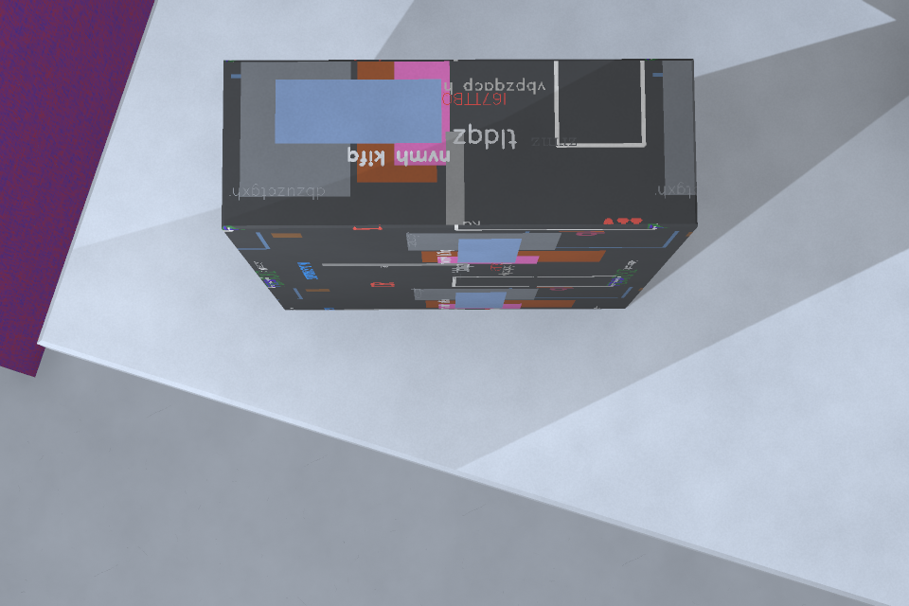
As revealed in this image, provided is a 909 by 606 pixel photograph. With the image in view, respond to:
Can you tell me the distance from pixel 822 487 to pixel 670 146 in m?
0.25

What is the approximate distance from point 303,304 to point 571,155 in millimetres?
217

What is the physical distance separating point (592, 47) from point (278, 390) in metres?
0.21

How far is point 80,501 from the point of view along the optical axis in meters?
1.58

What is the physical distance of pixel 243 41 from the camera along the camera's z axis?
749mm

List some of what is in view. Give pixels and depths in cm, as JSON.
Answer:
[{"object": "box", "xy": [458, 180], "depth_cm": 52.5}]

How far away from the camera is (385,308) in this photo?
2.387 ft

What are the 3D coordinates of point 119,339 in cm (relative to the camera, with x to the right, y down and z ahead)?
(-14.6, 1.6, 73.2)

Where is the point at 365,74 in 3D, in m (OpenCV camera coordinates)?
(-0.028, -0.072, 0.529)

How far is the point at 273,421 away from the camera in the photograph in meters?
1.59

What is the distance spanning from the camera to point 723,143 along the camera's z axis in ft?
2.44

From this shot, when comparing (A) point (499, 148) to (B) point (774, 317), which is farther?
(B) point (774, 317)

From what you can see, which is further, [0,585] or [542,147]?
[0,585]

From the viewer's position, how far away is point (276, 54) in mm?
748

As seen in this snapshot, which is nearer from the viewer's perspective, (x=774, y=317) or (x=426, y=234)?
(x=426, y=234)

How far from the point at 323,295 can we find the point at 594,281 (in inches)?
4.49

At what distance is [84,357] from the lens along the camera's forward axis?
28.83 inches

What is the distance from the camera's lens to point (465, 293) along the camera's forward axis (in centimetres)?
67.9
